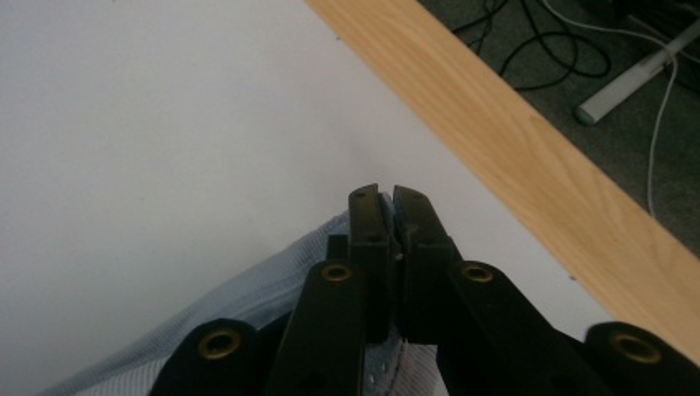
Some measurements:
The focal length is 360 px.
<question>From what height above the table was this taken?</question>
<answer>roughly 173 mm</answer>
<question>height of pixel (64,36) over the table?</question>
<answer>roughly 0 mm</answer>
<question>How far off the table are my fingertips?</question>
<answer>roughly 70 mm</answer>
